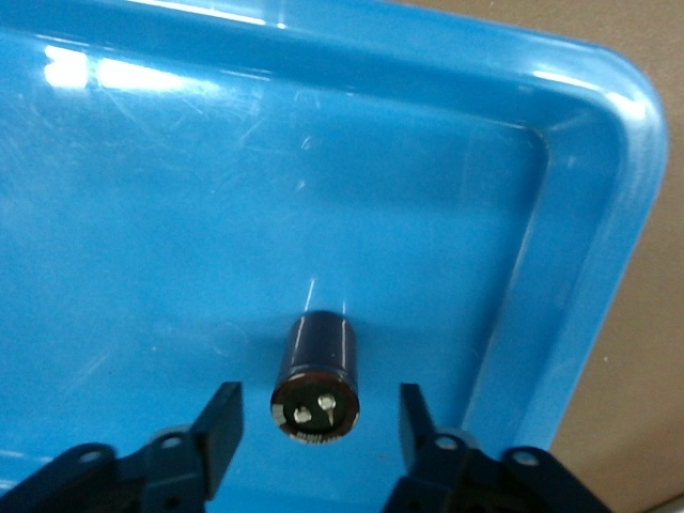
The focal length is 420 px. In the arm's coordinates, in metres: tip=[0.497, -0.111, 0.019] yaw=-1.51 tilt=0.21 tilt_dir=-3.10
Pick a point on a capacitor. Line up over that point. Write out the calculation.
Capacitor: at (314, 400)
Spot straight below the gripper: (323, 379)
Error right in the image: about 0.000 m
Error up in the image: about 0.024 m, after correcting for the viewing angle (in raw pixels, the point is below the landing spot)
Image right, in the arm's axes = (cos(yaw), sin(yaw)) = (cos(-1.51), sin(-1.51)) = (0.061, -0.998)
Image up, in the arm's axes = (-sin(yaw), cos(yaw)) = (0.998, 0.061)
Move = error right * image right + error up * image up = 0.000 * (0.061, -0.998) + 0.024 * (0.998, 0.061) = (0.024, 0.001) m
New position = tip + move = (0.497, -0.111) + (0.024, 0.001) = (0.521, -0.110) m
Length of the move = sqrt(0.024^2 + 0.001^2) = 0.024 m
Lined up before the move (within 0.02 m)? 0.024 >= 0.02, so no
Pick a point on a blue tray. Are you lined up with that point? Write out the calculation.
Blue tray: at (224, 168)
Spot straight below the gripper: (323, 379)
Error right in the image: about -0.035 m
Error up in the image: about 0.095 m
Image right, in the arm's axes = (cos(yaw), sin(yaw)) = (cos(-1.51), sin(-1.51)) = (0.061, -0.998)
Image up, in the arm's axes = (-sin(yaw), cos(yaw)) = (0.998, 0.061)
Move = error right * image right + error up * image up = -0.035 * (0.061, -0.998) + 0.095 * (0.998, 0.061) = (0.093, 0.041) m
New position = tip + move = (0.497, -0.111) + (0.093, 0.041) = (0.590, -0.070) m
Length of the move = sqrt(0.093^2 + 0.041^2) = 0.102 m
Lined up (within 0.02 m)? 0.102 >= 0.02, so no
